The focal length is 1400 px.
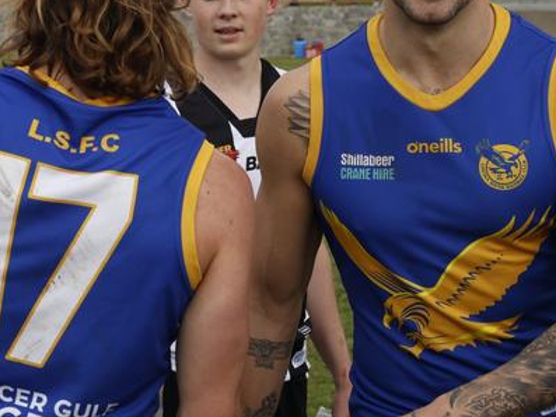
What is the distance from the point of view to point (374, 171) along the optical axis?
10.5 feet

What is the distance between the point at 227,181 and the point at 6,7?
0.68 metres

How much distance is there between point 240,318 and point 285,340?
0.71 m

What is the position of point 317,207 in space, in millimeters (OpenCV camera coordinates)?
(88, -2, 3323)

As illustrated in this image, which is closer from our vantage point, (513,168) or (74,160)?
(74,160)

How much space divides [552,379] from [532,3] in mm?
37139

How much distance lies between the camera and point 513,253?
3.16 meters

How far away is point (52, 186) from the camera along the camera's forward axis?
8.57ft

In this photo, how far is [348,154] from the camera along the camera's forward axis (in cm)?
322

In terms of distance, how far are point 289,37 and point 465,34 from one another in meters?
35.8

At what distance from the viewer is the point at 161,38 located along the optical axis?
277 centimetres

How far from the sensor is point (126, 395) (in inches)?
106

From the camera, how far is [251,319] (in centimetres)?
346

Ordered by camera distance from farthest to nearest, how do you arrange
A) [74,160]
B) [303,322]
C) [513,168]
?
[303,322]
[513,168]
[74,160]

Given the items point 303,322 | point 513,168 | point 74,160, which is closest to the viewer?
point 74,160

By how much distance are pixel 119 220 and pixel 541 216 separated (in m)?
0.99

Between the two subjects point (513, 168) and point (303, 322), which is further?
point (303, 322)

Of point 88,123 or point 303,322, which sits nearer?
point 88,123

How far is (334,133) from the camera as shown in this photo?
3235 mm

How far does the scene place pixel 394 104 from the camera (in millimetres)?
3213

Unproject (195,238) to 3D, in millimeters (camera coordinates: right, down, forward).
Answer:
(-158, 57, 2685)

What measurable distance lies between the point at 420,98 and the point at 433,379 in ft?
2.06

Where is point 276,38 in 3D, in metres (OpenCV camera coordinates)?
(-0.06, -4.65, 38.70)
